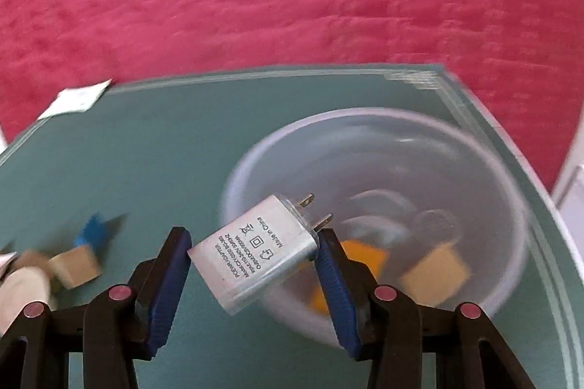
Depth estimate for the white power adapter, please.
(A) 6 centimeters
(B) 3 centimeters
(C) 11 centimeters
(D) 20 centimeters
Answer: (C)
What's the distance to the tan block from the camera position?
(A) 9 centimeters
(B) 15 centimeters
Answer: (B)
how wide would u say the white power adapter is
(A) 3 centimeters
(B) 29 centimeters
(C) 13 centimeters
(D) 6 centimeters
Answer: (A)
